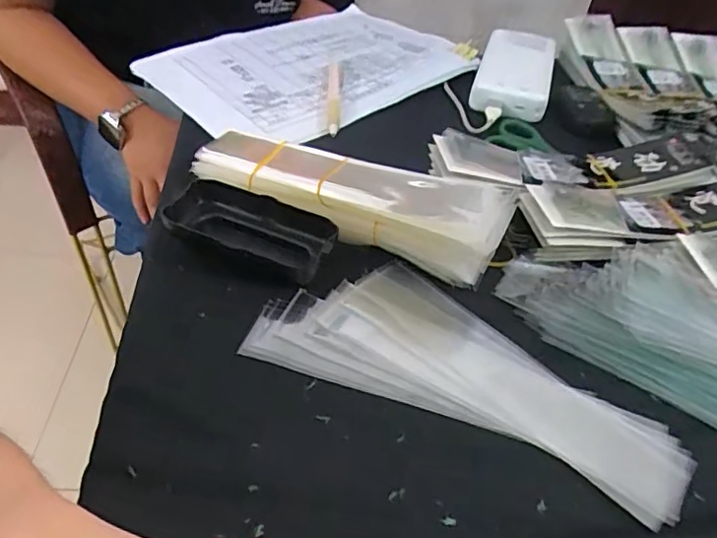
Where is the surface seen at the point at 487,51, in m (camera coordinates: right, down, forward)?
(0.131, -0.222, 0.580)

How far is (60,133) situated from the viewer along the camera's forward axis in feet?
2.437

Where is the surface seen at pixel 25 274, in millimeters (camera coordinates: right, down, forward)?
(-943, 16, 1559)

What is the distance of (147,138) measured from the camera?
2.302 ft

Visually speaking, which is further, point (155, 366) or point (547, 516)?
point (155, 366)

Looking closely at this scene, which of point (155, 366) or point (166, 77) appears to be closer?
point (155, 366)

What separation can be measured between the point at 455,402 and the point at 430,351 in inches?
1.38

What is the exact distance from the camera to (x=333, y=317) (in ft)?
1.108

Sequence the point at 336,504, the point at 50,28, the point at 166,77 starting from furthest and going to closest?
the point at 50,28 → the point at 166,77 → the point at 336,504

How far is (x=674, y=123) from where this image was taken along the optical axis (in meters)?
0.463

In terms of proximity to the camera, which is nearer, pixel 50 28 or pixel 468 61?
pixel 468 61

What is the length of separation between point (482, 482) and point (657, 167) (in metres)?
0.291

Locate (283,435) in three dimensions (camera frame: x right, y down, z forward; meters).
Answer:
(-0.038, 0.084, 0.284)

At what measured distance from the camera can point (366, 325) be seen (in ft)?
1.116

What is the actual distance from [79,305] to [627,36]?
150.0 centimetres

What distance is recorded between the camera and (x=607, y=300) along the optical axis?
1.073 ft

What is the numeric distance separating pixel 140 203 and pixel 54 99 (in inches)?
7.25

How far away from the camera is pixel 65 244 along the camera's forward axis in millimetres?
1536

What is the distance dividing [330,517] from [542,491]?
0.104m

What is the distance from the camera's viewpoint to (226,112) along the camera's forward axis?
0.484m

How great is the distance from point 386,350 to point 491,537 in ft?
0.368

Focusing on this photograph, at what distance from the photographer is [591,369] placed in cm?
33.2

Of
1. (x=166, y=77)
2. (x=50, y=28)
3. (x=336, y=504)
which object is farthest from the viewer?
(x=50, y=28)
